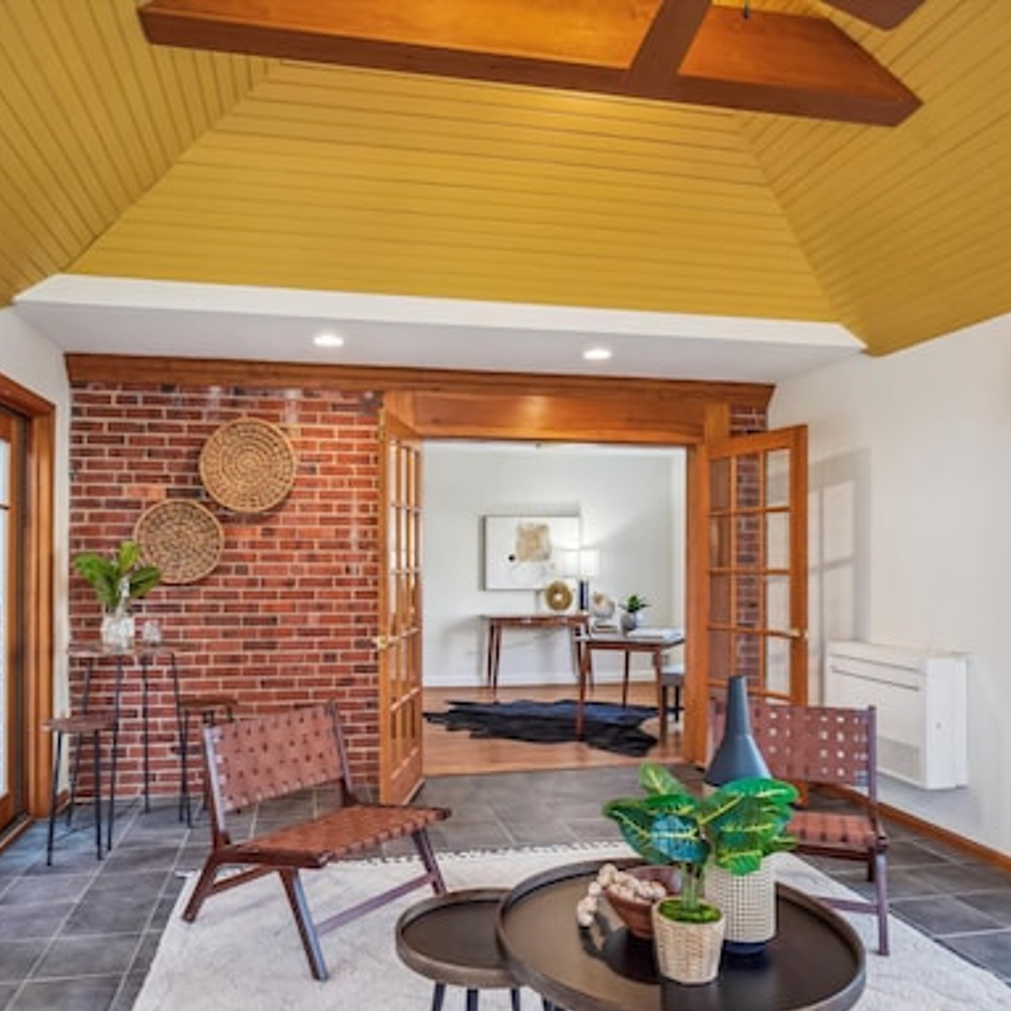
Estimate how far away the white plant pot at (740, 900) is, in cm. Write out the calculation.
Endpoints: (763, 859), (763, 948)
Actual span ≈ 19.1 cm
Span in pixels = 948 − 859 = 89 px
Focal length ≈ 860 px
Distance from the camera = focal length × actual span ÷ span in pixels = 860 × 19.1 ÷ 89 = 184.6 cm
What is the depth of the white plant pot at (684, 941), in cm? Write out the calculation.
Endpoints: (681, 899), (681, 985)
Actual span ≈ 17.1 cm
Span in pixels = 985 − 899 = 86 px
Distance from the camera = focal length × actual span ÷ span in pixels = 860 × 17.1 ÷ 86 = 171.0 cm
